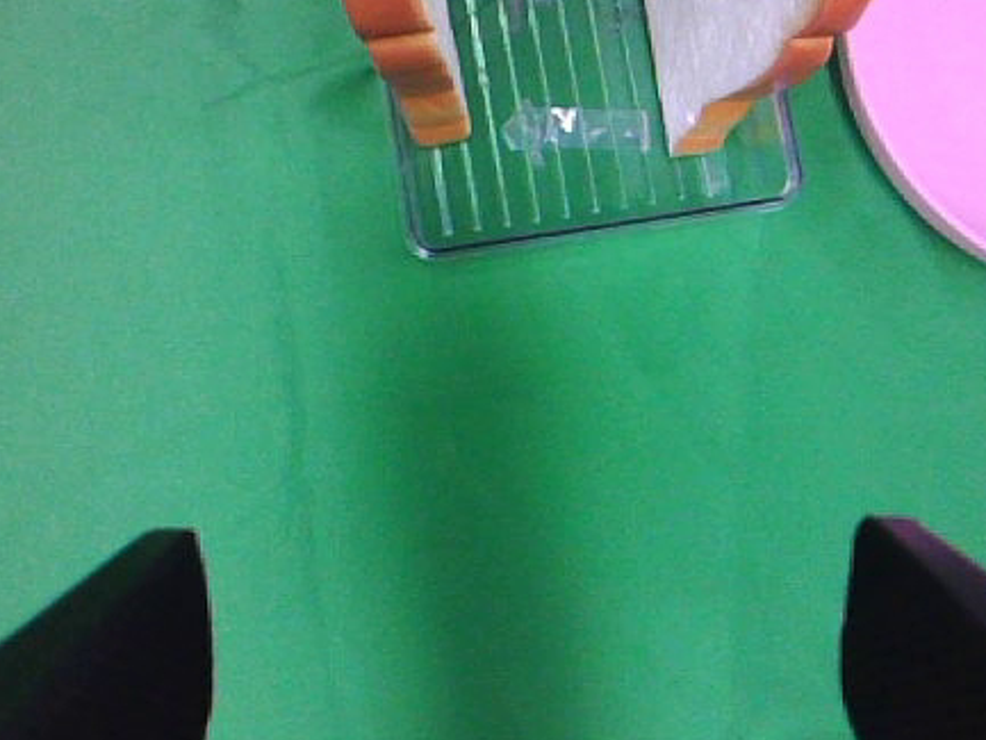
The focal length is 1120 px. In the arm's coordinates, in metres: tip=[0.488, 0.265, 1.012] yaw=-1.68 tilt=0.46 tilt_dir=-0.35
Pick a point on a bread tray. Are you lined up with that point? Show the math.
Bread tray: at (577, 190)
Spot straight below the gripper: (412, 461)
Gap right in the picture ≈ 0.058 m
Gap up in the picture ≈ 0.100 m
Picture right, in the arm's axes = (cos(yaw), sin(yaw)) = (cos(-1.68), sin(-1.68)) = (-0.109, -0.994)
Picture up, in the arm's axes = (-sin(yaw), cos(yaw)) = (0.994, -0.109)
Move = gap right × picture right + gap up × picture up = 0.058 × (-0.109, -0.994) + 0.100 × (0.994, -0.109) = (0.093, -0.069) m
Goal = tip + move = (0.488, 0.265) + (0.093, -0.069) = (0.581, 0.196) m
Length of the move = √(0.093² + (-0.069)²) = 0.116 m
Lined up (within 0.02 m)? 0.116 ≥ 0.02, so no
